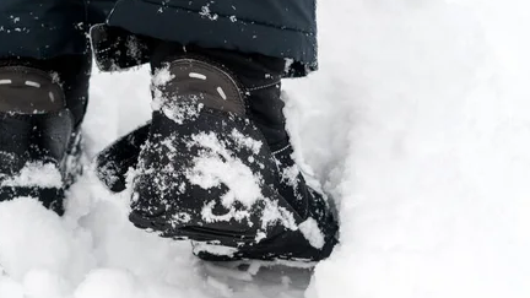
<question>Pick the farther one: the surface at (22, 114) or the black winter boot at (220, 161).</question>
<answer>surface at (22, 114)</answer>
<question>What's the depth to the surface at (217, 140) in centimeters?</question>
<answer>91.6</answer>
<question>How far does the surface at (217, 85) lie from the point of view of this shot in centimeters?</question>
<answer>92.6</answer>
<question>Give me the direct distance from the surface at (59, 109) to the black winter boot at (220, 161). Use centimeters.</question>
<answer>22.7</answer>
